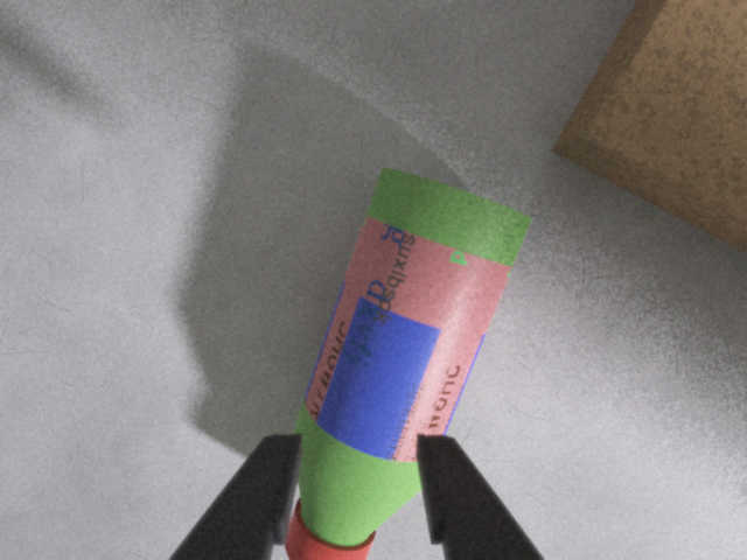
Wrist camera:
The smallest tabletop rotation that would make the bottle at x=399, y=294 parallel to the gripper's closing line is 72 deg.
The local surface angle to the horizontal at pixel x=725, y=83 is 0 deg.
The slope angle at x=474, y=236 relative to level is 17 deg.
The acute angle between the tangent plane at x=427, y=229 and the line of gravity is 78 deg.
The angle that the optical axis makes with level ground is 80 deg.
